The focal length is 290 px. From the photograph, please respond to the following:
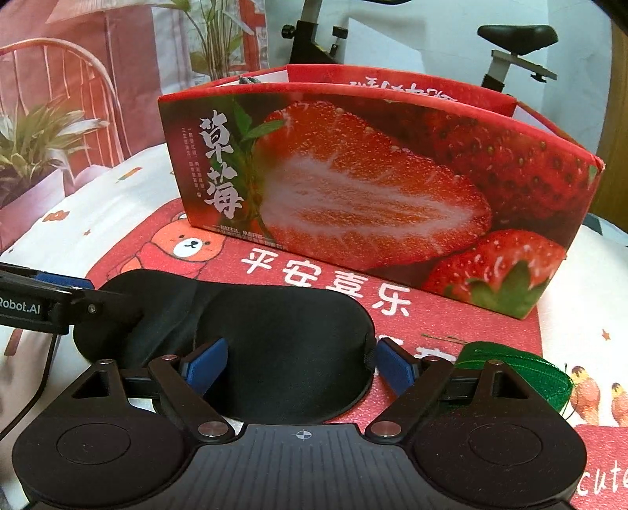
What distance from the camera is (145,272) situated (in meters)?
0.20

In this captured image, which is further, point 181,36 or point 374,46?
point 374,46

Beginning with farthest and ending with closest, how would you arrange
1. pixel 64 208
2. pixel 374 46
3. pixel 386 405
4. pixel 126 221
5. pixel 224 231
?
pixel 374 46
pixel 64 208
pixel 126 221
pixel 224 231
pixel 386 405

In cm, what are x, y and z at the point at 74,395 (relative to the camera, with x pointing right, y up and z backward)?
(-7.0, -3.8, -6.4)

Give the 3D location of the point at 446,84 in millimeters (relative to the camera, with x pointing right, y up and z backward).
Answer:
(167, 219, -257)

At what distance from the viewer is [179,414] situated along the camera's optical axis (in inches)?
2.55

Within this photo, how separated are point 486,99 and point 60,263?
518mm

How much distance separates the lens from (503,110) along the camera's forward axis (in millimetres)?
239

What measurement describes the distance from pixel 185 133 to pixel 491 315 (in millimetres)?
263

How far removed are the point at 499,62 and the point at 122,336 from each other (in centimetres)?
95.7

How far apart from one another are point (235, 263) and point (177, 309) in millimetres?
65

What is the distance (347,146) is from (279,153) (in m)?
0.05

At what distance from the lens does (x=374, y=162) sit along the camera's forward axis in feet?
0.49

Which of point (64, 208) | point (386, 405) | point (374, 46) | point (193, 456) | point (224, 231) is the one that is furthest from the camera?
point (374, 46)

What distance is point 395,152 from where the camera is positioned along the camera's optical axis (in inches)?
5.57

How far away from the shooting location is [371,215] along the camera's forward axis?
17.5 centimetres

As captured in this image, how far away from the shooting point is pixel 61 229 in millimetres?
297

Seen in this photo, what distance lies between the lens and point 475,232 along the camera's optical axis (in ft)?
0.48

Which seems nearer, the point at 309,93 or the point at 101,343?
the point at 309,93

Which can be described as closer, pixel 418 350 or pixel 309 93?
pixel 309 93

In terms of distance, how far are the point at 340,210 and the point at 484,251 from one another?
0.312 feet

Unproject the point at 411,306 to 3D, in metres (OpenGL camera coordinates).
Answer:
(0.075, -0.022, -0.188)

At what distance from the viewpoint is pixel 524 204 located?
121 millimetres
